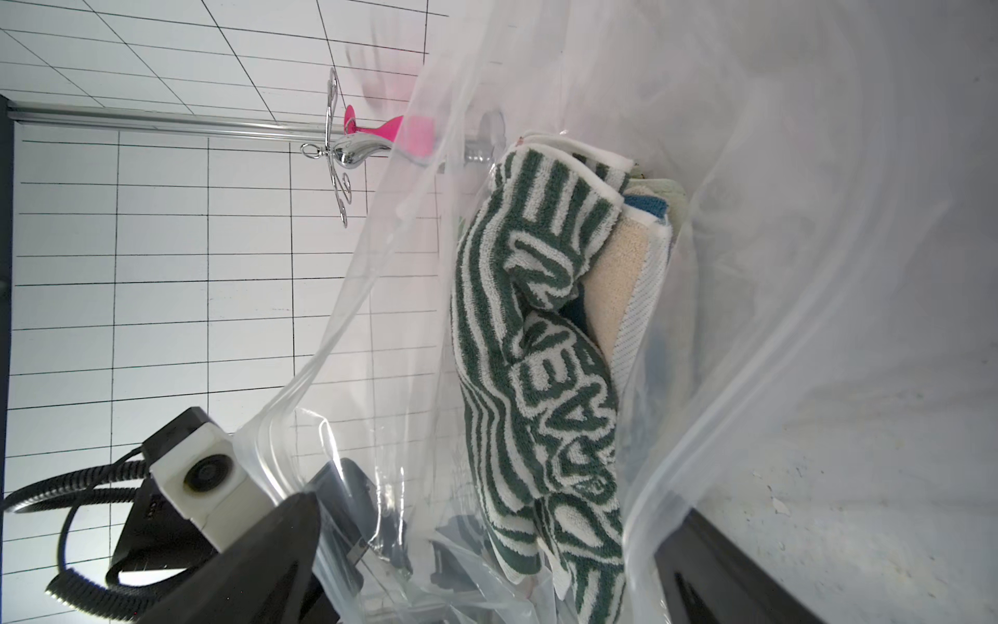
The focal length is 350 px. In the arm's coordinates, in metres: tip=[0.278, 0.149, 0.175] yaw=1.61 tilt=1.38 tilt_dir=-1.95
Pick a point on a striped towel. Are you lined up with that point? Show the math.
Striped towel: at (538, 393)
Where the gripper would land if lowered straight down: (917, 457)
Offset right in the picture ≈ -0.108 m
Offset up in the picture ≈ -0.002 m
Picture right, in the arm's axes = (cos(yaw), sin(yaw)) = (cos(1.61), sin(1.61)) = (-0.039, 0.999)
Picture up, in the arm's axes = (-sin(yaw), cos(yaw)) = (-0.999, -0.039)
Move = offset right * picture right + offset up * picture up = -0.108 * (-0.039, 0.999) + (-0.002) * (-0.999, -0.039) = (0.006, -0.108) m
New position = tip + move = (0.278, 0.149) + (0.006, -0.108) = (0.284, 0.041) m
Distance to move = sqrt(0.006^2 + (-0.108)^2) = 0.108 m
Lined up (within 0.02 m)? 0.108 >= 0.02, so no
